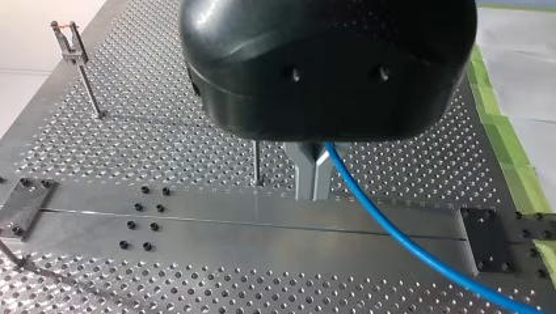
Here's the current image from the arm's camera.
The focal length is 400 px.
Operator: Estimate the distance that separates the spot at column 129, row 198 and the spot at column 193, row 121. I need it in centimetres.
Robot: 17.9 centimetres
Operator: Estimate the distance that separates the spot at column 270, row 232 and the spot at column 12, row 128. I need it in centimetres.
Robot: 46.5 centimetres
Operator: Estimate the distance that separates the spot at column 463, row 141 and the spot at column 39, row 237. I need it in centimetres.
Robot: 64.4 centimetres
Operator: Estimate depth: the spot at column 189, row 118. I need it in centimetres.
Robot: 68.0 centimetres
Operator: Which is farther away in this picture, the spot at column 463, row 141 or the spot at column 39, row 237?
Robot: the spot at column 463, row 141
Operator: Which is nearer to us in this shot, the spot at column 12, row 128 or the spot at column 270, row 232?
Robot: the spot at column 270, row 232
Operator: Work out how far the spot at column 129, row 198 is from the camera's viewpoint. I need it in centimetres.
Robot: 56.5 centimetres
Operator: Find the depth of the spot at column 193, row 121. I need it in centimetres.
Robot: 67.7 centimetres
